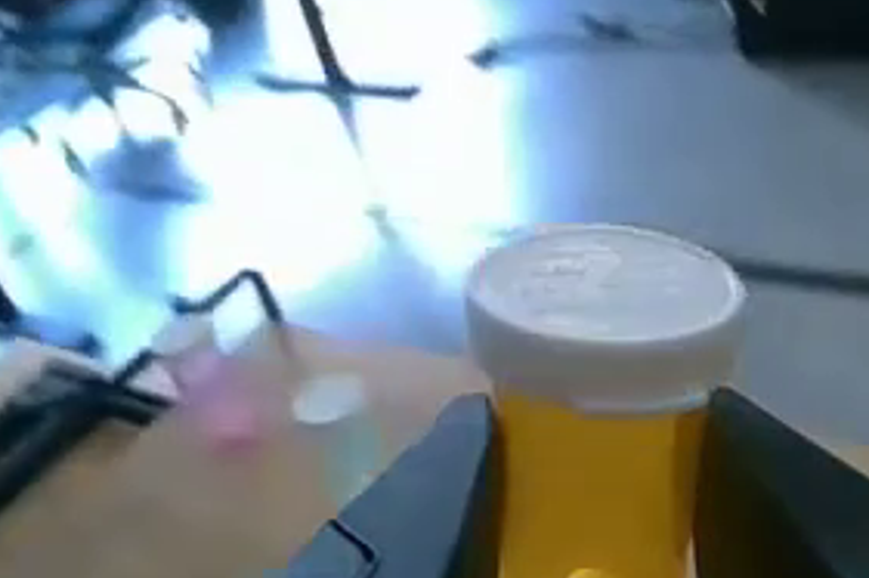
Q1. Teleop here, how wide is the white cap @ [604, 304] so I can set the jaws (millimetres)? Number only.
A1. 25

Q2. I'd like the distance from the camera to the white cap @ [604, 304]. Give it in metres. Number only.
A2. 0.10

